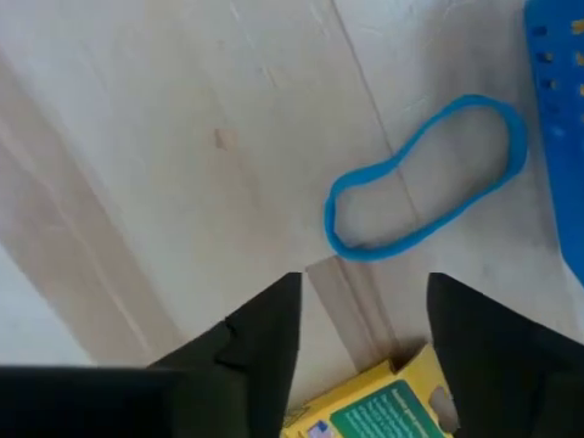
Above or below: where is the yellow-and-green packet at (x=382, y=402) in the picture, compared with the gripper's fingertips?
below

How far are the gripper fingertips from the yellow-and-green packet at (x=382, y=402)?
3 inches

